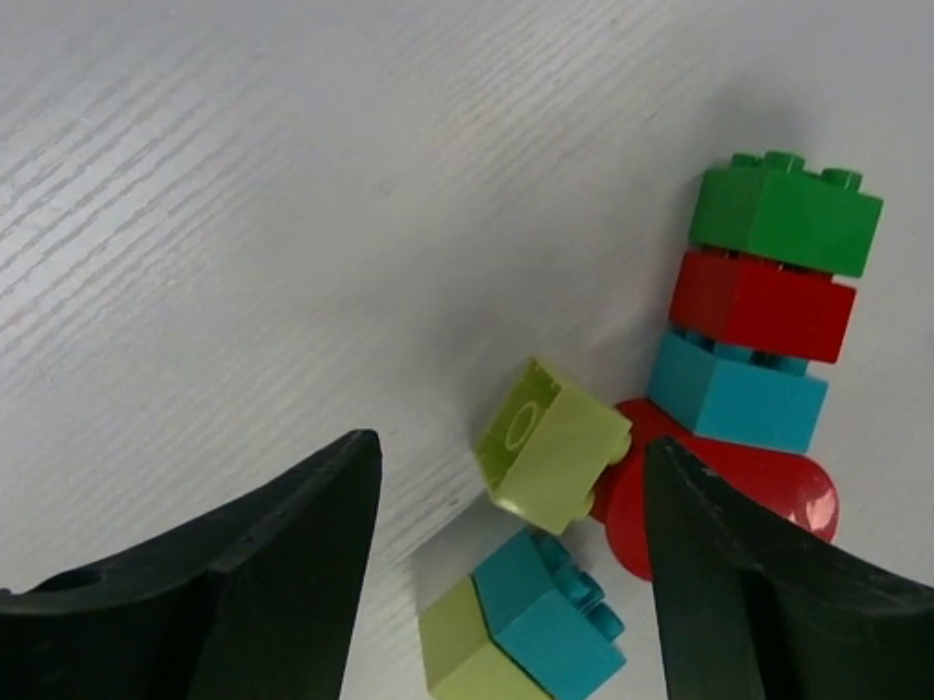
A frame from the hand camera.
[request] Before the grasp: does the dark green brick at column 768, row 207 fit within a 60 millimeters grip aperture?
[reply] yep
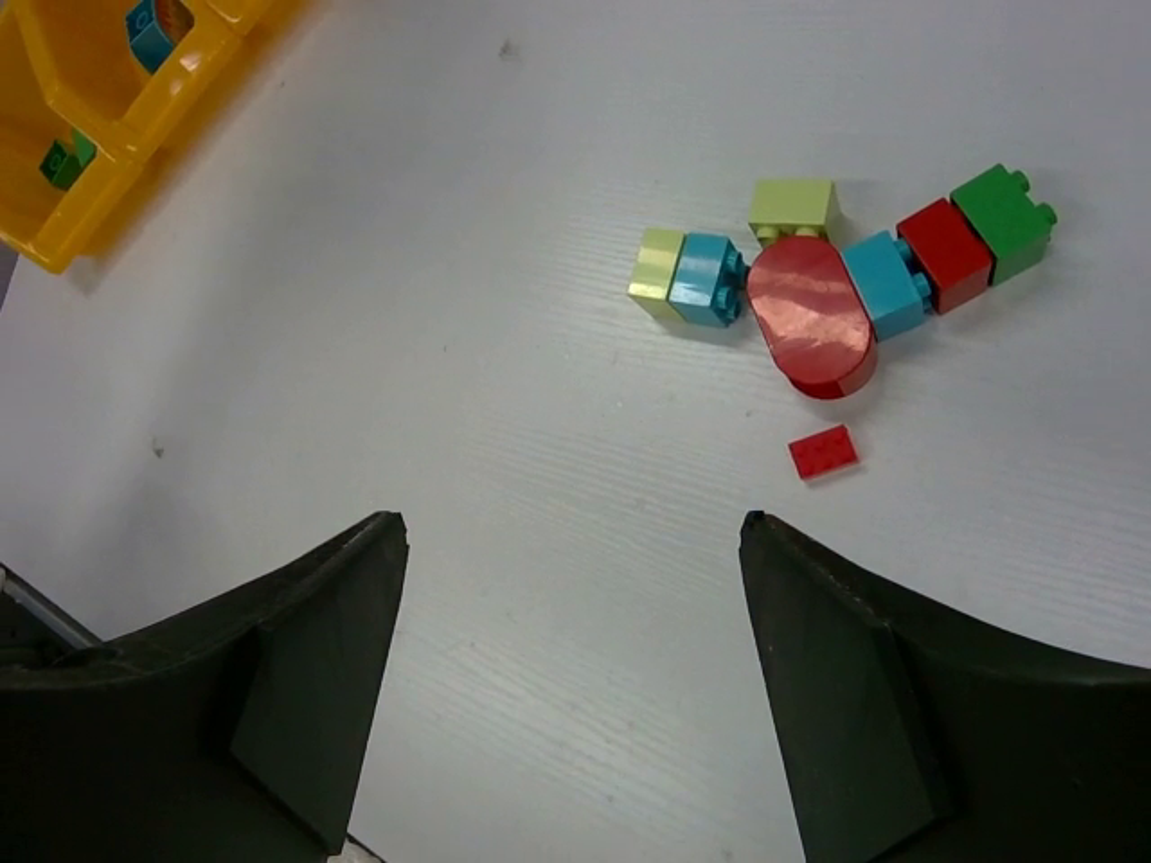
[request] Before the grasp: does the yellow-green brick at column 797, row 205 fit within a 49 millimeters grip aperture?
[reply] yep
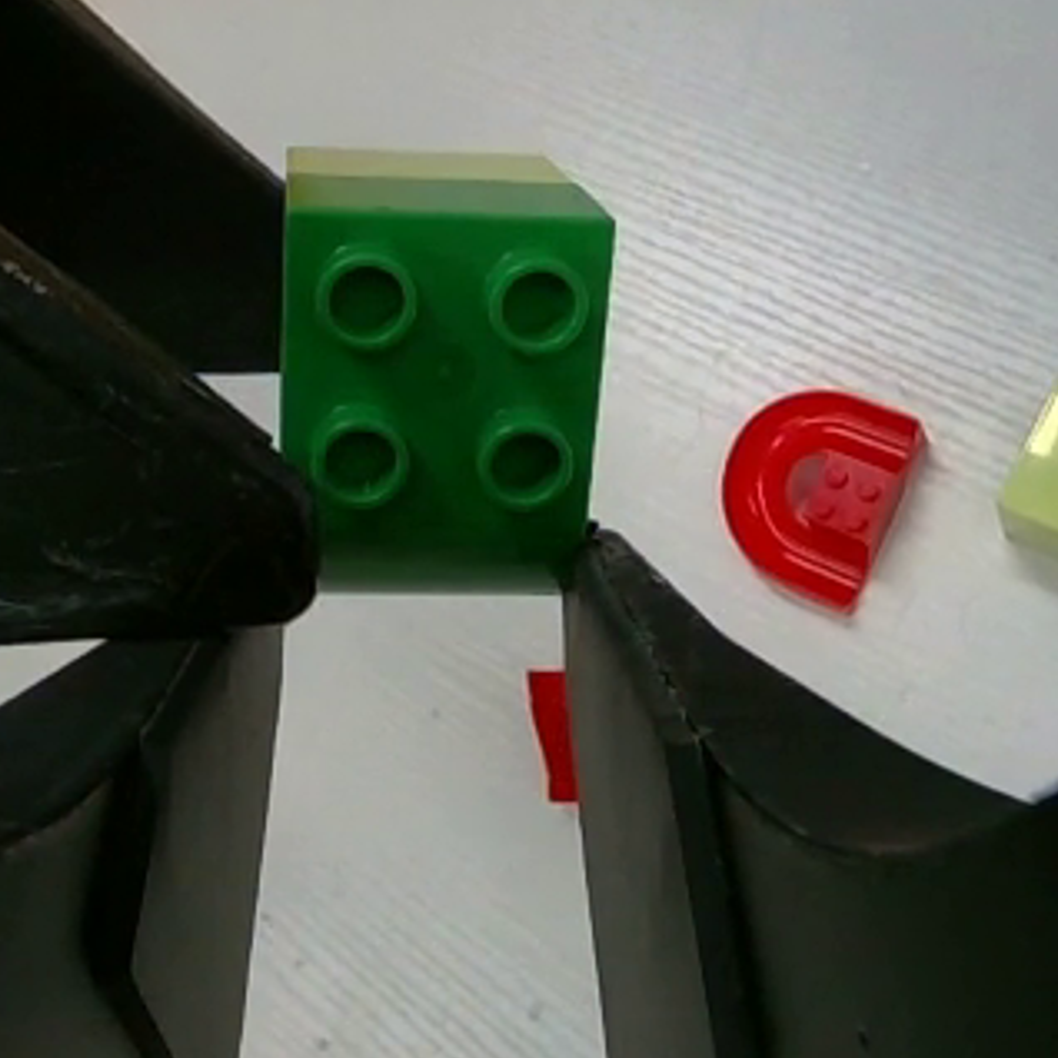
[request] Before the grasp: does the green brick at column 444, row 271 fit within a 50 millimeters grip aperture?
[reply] yep
